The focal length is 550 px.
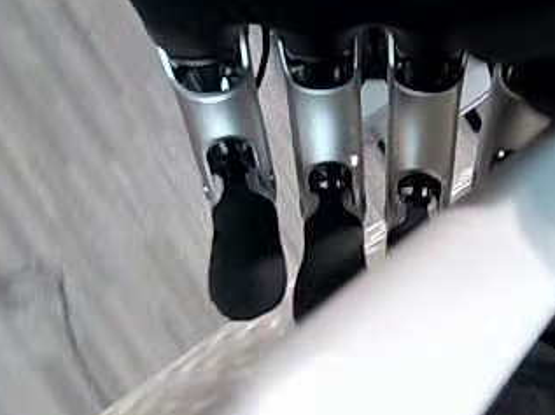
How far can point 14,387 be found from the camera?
852mm

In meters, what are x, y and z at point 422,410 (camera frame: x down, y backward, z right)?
(0.033, -0.084, 0.023)

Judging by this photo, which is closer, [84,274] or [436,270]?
[436,270]

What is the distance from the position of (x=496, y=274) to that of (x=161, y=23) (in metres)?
0.06

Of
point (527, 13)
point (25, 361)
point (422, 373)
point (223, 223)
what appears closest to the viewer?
point (527, 13)

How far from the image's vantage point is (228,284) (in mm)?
136

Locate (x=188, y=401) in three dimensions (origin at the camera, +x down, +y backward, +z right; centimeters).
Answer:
(5.7, -16.2, -2.5)

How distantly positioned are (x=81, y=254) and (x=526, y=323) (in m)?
1.03

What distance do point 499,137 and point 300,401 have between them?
0.192ft

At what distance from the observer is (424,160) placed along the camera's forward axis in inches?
4.11

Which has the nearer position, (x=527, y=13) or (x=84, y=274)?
(x=527, y=13)

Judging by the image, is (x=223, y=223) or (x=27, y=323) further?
(x=27, y=323)

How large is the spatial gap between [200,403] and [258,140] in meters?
0.08

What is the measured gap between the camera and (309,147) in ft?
0.37

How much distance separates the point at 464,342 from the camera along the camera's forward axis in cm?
8.9

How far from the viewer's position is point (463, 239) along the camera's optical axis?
0.273 feet

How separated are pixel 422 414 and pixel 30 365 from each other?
91.1cm

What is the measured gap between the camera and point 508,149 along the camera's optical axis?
0.09m

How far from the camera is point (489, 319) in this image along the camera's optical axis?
0.299ft

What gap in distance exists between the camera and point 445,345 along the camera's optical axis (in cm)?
8.8

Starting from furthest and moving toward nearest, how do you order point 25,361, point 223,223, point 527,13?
point 25,361, point 223,223, point 527,13

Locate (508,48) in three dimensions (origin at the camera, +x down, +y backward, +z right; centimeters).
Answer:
(-1.9, -6.3, 2.7)

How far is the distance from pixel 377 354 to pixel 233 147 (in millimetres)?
58
